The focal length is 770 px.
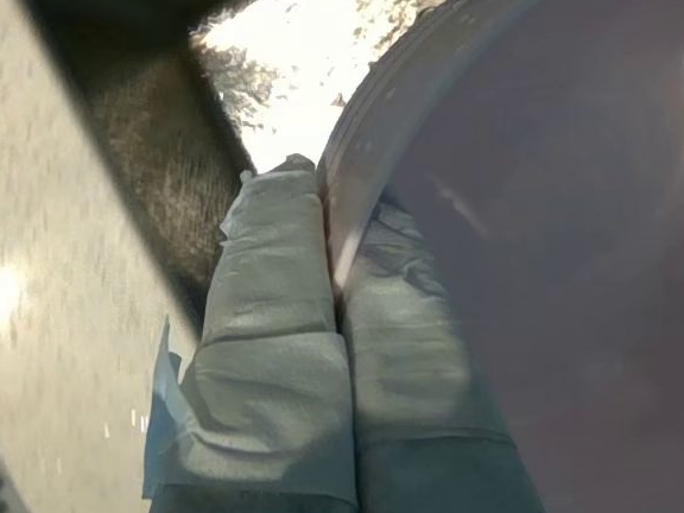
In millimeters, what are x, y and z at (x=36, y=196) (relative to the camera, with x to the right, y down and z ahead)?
(-116, -23, 278)

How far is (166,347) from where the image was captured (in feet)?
0.957

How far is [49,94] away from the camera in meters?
0.271

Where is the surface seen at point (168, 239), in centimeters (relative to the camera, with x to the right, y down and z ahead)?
(-7.0, -0.7, 30.0)

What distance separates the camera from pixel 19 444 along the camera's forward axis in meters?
0.297

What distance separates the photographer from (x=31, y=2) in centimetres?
27.0

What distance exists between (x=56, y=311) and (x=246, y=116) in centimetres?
22.6

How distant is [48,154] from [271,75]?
0.725 ft

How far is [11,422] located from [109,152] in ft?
0.379

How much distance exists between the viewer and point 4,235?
28.0 cm

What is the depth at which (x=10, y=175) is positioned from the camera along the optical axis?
0.276 m

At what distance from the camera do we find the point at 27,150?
0.274 m

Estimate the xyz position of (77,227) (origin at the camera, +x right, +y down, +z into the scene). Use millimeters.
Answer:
(-100, -11, 280)

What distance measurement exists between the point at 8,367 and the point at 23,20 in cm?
13.4

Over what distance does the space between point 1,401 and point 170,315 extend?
79 millimetres

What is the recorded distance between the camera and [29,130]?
273 mm

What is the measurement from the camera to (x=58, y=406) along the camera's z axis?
294 millimetres
